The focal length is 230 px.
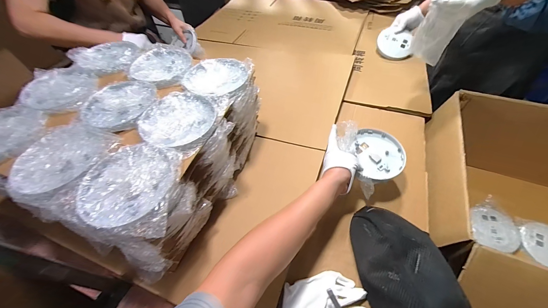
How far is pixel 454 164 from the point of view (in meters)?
0.526

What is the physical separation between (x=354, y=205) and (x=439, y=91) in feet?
1.891

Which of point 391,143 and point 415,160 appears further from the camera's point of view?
point 415,160

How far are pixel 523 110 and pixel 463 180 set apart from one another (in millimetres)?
421

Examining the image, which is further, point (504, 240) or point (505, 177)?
point (505, 177)

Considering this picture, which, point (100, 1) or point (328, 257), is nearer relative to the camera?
point (328, 257)

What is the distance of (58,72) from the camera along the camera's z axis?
0.487 meters

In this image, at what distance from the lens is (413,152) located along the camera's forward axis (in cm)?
61.5

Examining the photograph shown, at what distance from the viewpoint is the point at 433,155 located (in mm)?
597

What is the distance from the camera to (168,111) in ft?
1.442

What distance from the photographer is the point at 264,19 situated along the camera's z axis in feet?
3.557

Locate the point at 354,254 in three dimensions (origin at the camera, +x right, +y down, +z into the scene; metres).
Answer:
(0.161, 0.200, 0.463)

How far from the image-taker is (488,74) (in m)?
0.683

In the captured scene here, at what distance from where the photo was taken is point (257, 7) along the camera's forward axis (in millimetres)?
1152

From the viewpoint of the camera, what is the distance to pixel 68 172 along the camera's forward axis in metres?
0.364

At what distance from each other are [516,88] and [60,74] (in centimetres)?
117.8

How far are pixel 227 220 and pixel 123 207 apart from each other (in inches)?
8.88

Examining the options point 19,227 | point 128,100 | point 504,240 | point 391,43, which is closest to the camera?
point 128,100

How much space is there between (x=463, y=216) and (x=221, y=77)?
0.565 m

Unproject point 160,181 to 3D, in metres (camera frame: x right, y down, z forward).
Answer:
(-0.172, 0.042, 0.352)

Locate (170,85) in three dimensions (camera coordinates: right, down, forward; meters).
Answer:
(-0.218, -0.145, 0.491)

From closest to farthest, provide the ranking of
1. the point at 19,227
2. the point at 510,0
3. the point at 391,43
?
the point at 510,0, the point at 19,227, the point at 391,43

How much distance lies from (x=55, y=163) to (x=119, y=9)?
2.219 ft
